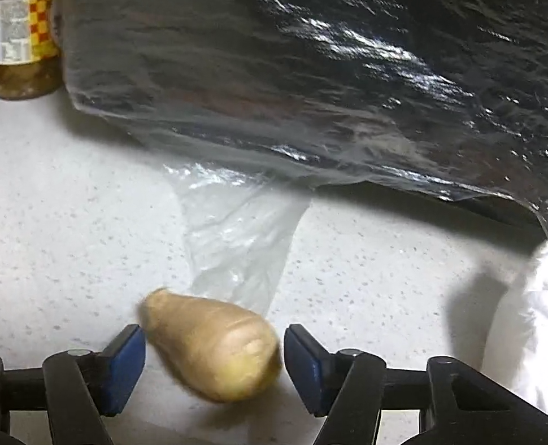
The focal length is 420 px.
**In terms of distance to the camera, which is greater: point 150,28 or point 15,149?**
point 15,149

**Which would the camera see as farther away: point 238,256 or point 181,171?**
point 181,171

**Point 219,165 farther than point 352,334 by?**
4.7 centimeters

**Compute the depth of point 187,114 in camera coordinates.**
21.9 centimeters

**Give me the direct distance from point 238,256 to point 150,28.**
12.4 centimeters

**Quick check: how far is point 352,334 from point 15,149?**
23.6 centimeters

